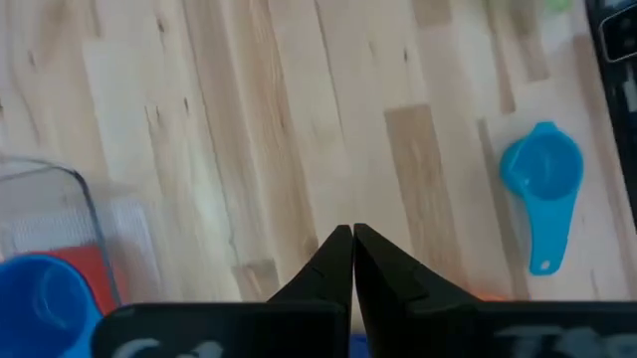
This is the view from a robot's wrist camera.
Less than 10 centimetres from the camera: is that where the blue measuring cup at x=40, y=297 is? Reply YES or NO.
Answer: NO
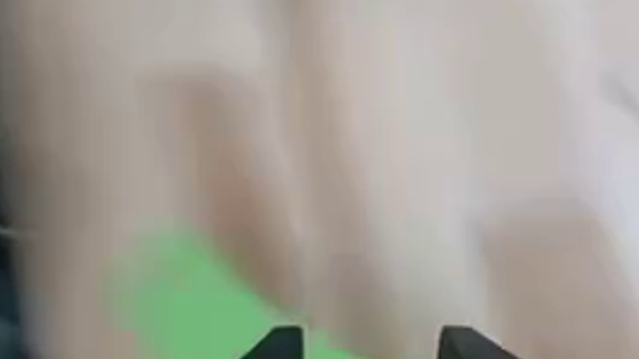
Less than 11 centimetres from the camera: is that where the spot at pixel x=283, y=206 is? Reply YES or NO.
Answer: NO
